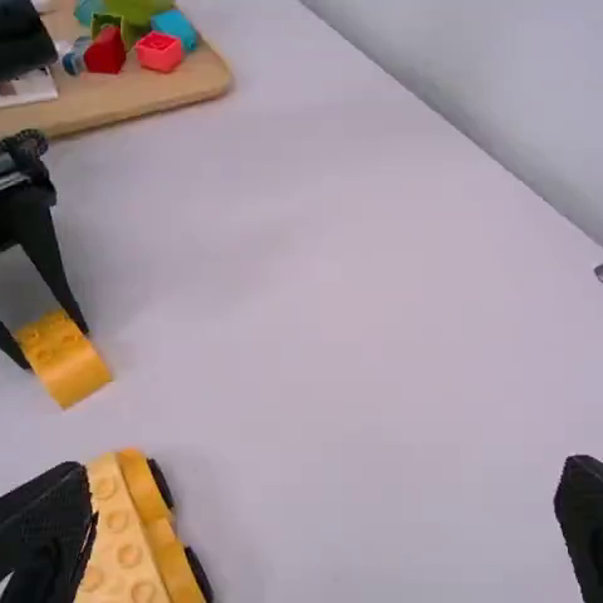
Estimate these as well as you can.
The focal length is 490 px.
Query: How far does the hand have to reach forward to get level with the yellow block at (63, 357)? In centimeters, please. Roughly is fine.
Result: 17 centimeters
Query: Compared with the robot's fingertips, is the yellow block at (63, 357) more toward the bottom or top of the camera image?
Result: Top
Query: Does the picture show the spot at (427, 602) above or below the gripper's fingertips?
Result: Below
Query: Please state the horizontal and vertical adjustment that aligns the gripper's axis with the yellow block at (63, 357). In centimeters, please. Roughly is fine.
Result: Left: 15 centimeters; down: 7 centimeters
